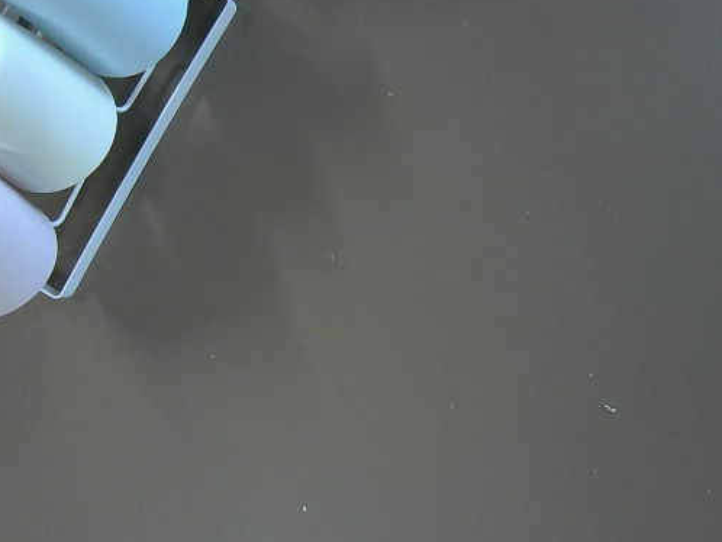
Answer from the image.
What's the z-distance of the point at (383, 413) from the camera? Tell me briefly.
44 centimetres or so.

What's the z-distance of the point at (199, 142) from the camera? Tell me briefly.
45 centimetres or so.

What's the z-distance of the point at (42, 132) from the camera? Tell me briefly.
33 centimetres or so.

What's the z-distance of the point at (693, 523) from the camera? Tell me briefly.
41 centimetres or so.

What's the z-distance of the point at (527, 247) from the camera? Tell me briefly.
42 centimetres or so.

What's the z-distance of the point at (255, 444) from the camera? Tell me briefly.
45 centimetres or so.

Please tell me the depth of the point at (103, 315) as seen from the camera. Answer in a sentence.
It's about 46 centimetres away.

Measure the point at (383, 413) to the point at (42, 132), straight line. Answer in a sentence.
They're about 25 centimetres apart.

